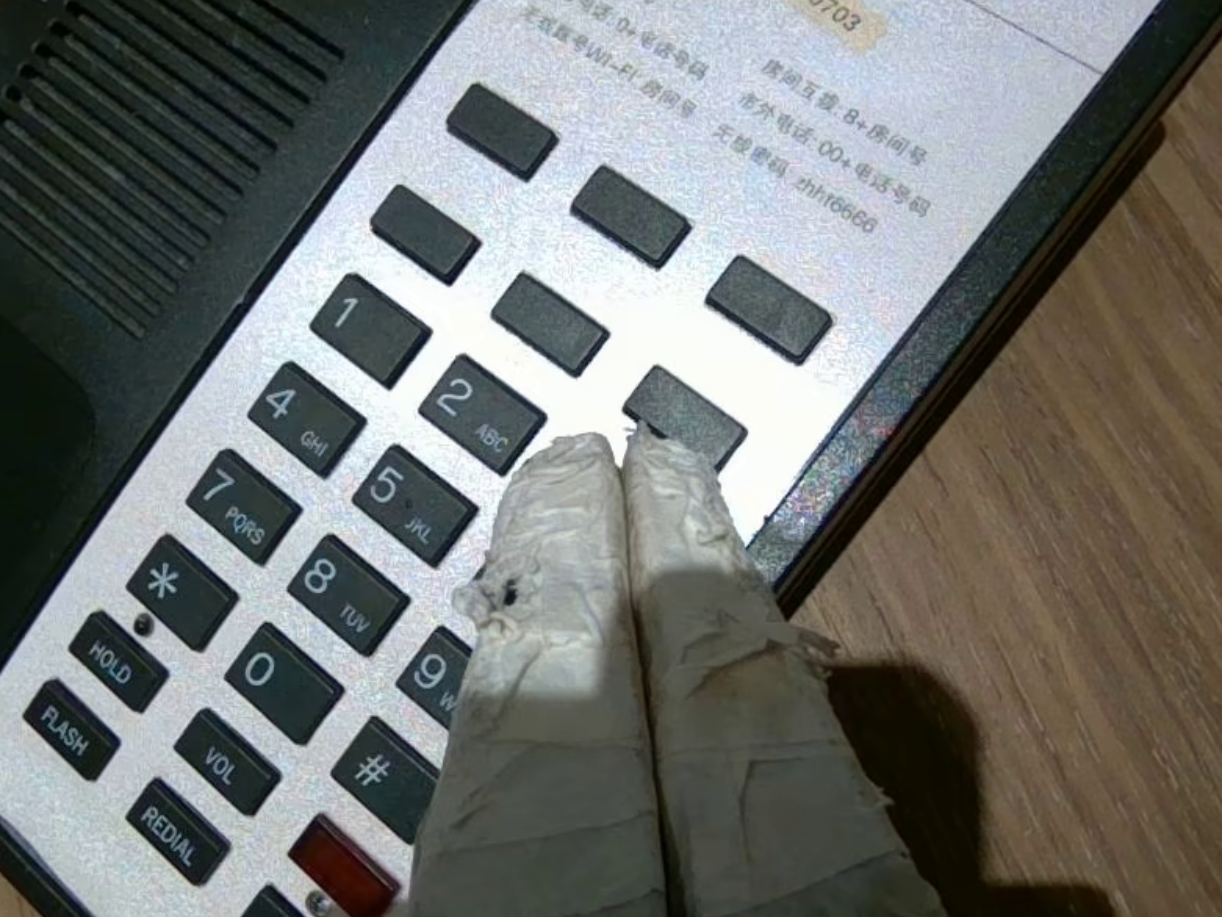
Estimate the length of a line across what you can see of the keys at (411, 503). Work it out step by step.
True span ≈ 1.5 cm
Edges: (371, 471), (457, 539)
Span in pixels = √((457 - 371)² + (539 - 471)²) = 110 px
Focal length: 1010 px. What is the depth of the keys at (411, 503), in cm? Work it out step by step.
Distance from the camera = focal length · true span / span in pixels = 1010 · 1.5 / 110 = 13.8 cm
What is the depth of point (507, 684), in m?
0.084
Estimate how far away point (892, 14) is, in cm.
13.0
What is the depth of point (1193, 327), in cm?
16.5
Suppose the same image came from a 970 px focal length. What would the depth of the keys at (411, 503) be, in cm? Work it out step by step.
Distance from the camera = focal length · true span / span in pixels = 970 · 1.5 / 110 = 13.2 cm
